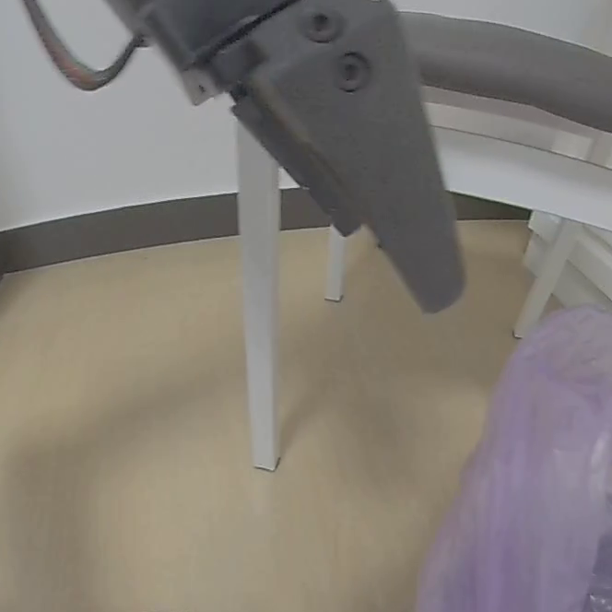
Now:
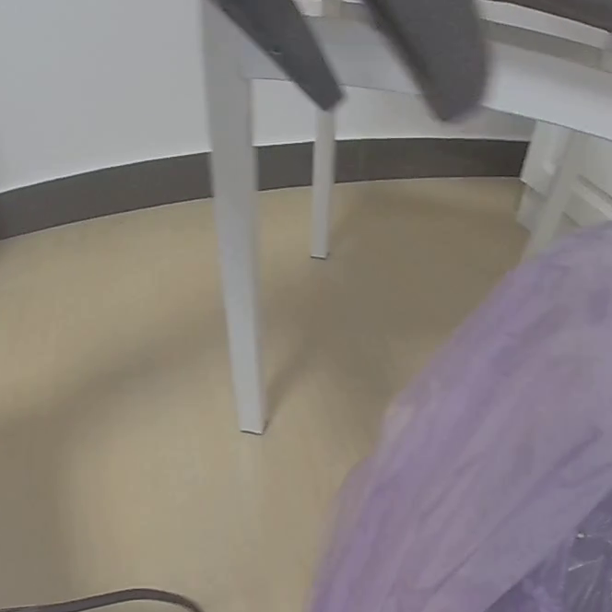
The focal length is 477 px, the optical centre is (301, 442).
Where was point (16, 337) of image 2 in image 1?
[44, 366]
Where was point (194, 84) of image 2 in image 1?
[219, 128]
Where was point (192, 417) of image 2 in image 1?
[209, 453]
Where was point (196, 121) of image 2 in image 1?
[220, 163]
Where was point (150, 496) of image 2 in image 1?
[169, 526]
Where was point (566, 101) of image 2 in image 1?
[561, 192]
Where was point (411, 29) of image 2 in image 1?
[391, 261]
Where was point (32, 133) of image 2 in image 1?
[64, 168]
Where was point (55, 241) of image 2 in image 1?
[82, 273]
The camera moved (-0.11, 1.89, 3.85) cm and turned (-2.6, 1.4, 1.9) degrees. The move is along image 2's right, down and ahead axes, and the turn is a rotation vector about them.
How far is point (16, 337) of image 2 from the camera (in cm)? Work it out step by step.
In image 1: (44, 366)
Lens distortion: too large to triangulate
Depth by eye ≈ 62.1 cm
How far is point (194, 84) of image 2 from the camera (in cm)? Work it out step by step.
In image 1: (219, 128)
Lens distortion: too large to triangulate
Depth by eye ≈ 68.4 cm
